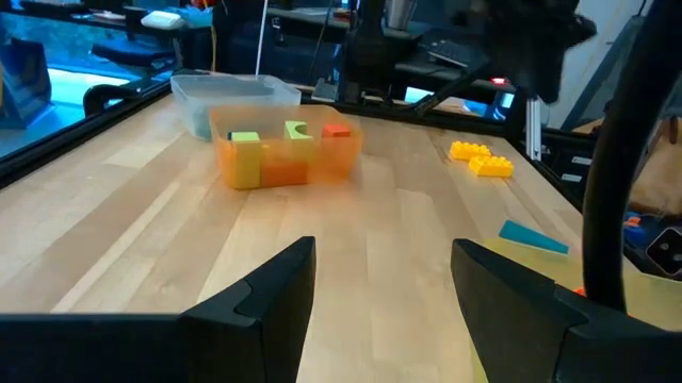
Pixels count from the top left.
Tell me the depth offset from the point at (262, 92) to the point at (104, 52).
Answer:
85.1 in
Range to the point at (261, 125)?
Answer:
19.7 in
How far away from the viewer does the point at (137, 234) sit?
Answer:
13.0 in
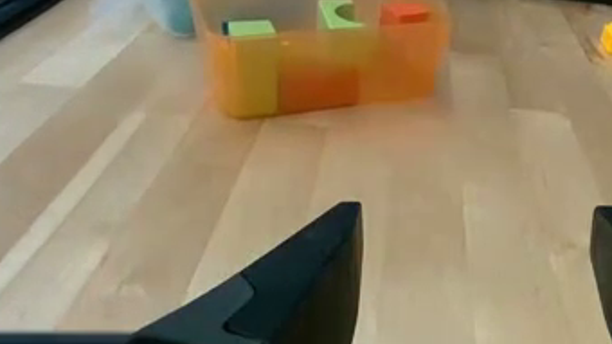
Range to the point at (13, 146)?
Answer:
16.0 in
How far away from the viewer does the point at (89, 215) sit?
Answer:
13.9 in
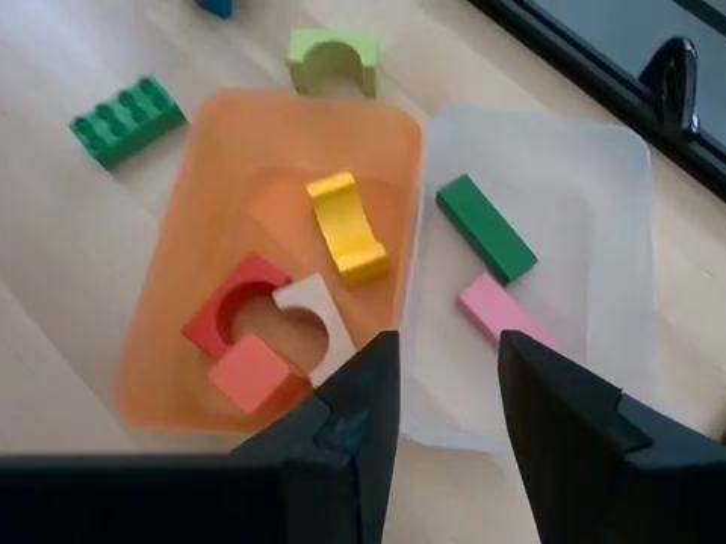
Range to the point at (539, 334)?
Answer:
11.4 in
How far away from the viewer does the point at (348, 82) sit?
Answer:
14.5 in
